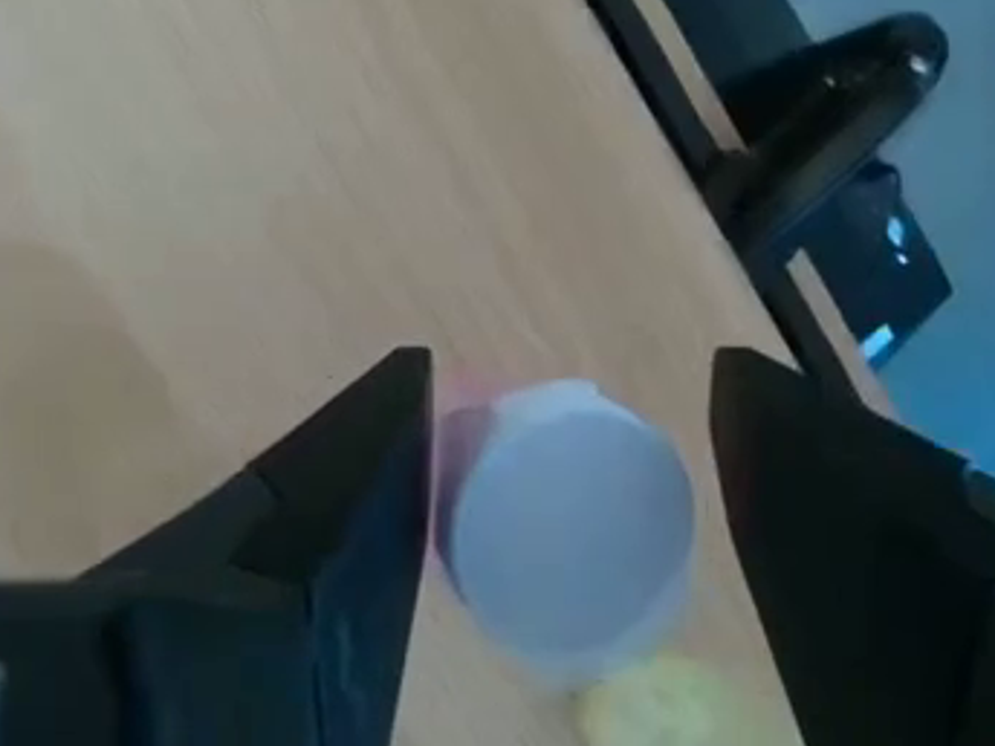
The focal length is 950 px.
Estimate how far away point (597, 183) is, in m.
0.16
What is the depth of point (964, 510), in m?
0.07
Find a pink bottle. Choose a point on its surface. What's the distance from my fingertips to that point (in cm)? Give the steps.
Where the fingertips would meet: pixel (559, 409), depth ≈ 10.9 cm
Pink bottle: pixel (559, 521), depth ≈ 9.3 cm
Forward = object depth − fingertip depth = 9.3 − 10.9 = -1.6 cm
Right of the fingertips ≈ -0.1 cm
Down from the fingertips ≈ 0.8 cm
Total distance = √(forward² + right² + down²) = √((-1.6)² + (-0.1)² + 0.8²) = 1.8 cm
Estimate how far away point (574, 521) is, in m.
0.09
